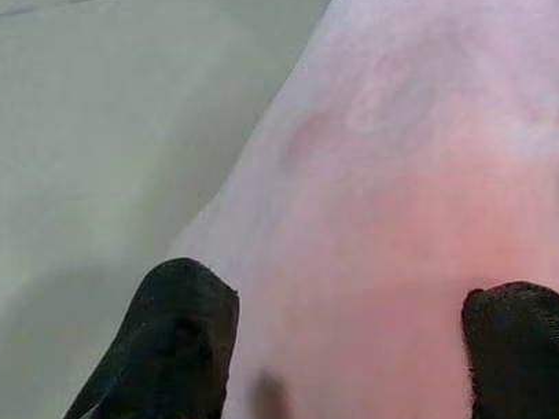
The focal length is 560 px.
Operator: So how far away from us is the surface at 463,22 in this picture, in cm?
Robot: Approximately 14.9 cm.
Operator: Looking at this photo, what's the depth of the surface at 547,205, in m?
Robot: The surface at 547,205 sits about 0.110 m away.
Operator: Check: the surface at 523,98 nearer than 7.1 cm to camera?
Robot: No
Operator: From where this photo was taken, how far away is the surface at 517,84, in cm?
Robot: About 13.2 cm from the camera.
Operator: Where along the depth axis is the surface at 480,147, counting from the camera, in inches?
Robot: It's 4.8 in away.
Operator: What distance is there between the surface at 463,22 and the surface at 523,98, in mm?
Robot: ~32 mm
